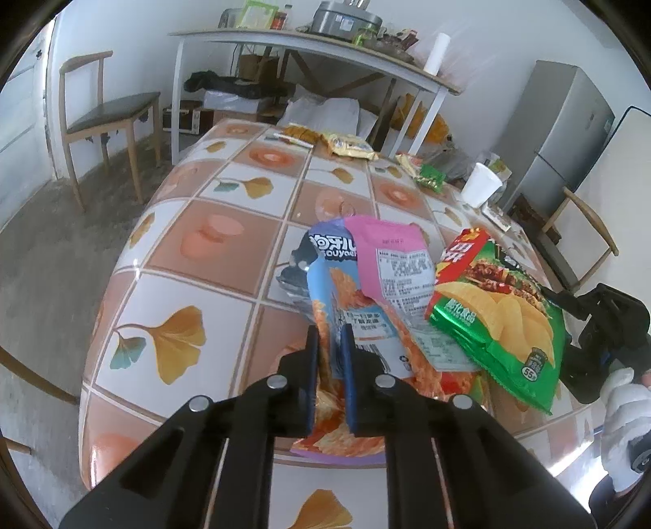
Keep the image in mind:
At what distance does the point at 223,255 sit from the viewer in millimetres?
186

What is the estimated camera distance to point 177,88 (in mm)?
768

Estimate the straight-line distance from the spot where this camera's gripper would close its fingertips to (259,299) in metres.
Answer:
0.064

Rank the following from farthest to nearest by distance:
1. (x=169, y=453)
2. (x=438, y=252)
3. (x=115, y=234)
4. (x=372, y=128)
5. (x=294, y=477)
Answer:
(x=372, y=128) → (x=115, y=234) → (x=438, y=252) → (x=294, y=477) → (x=169, y=453)

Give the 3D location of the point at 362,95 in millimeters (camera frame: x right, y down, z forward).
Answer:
(258, -1274, 1435)

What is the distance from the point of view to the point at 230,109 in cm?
94.0

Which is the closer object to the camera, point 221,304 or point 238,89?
point 221,304

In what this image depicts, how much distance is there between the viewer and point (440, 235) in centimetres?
31.9

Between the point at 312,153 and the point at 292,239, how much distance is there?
0.227 m

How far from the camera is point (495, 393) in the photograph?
0.558 feet

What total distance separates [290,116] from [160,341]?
4.178ft

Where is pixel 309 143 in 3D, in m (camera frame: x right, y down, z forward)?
(-0.028, -0.224, 0.387)

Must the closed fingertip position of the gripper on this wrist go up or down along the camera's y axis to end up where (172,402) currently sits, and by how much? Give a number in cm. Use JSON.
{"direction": "down", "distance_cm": 3.5}

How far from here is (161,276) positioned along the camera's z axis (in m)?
0.157

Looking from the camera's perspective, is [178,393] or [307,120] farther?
[307,120]

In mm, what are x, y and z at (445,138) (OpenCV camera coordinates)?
(899, -1024, 1533)

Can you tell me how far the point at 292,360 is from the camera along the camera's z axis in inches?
3.58

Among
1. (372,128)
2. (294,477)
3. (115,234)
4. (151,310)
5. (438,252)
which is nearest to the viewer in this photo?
(294,477)

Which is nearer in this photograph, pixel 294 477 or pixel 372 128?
pixel 294 477

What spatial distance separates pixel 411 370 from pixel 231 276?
0.137 m

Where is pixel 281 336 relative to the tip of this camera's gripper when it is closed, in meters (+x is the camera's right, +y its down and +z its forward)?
(-0.029, 0.006, 0.027)

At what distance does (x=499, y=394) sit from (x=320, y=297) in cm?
19.4

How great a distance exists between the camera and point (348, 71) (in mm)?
1357

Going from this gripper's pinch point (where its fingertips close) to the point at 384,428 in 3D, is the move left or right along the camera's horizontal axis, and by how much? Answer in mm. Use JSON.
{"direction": "right", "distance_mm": 18}

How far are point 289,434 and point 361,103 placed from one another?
67.72 inches

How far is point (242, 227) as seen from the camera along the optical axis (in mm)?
214

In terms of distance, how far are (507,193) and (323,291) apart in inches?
77.31
